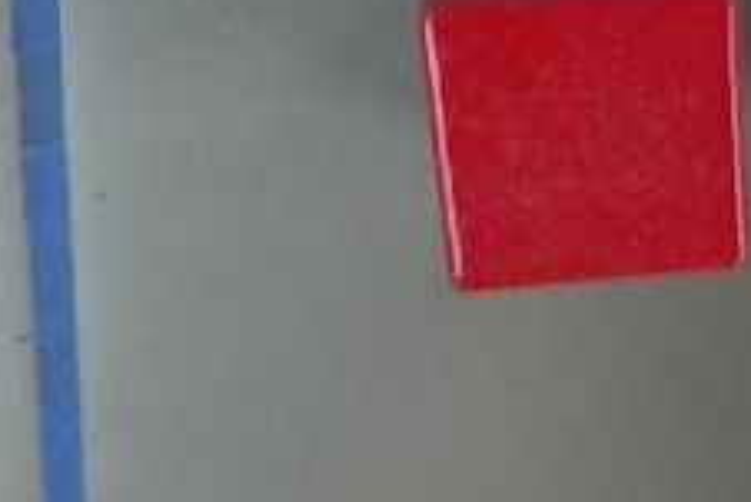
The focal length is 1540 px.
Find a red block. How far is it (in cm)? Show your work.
Pixel: (583, 24)
Edges: (430, 103), (738, 82)
Apparent size = √((738 − 430)² + (103 − 82)²) = 309 px
Physical size ≈ 4.9 cm
Distance = focal length × physical size / apparent size = 1540 × 4.9 / 309 = 24.4 cm
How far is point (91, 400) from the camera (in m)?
0.359
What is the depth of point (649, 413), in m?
0.363
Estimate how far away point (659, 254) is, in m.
0.252
